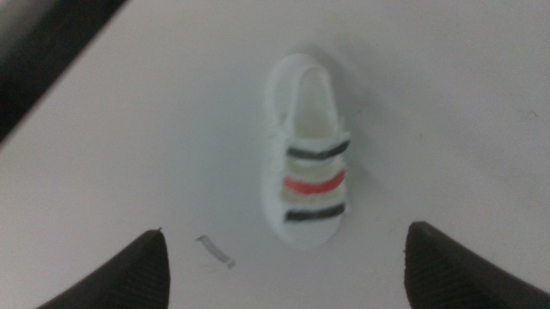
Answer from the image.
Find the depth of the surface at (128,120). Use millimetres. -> 257 mm
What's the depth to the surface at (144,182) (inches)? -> 10.3 in
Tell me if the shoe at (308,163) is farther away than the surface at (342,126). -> No
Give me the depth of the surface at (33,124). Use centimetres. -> 24.7 cm
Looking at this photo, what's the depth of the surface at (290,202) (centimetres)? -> 24.4 cm
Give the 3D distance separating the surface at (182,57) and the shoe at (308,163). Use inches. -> 4.4 in
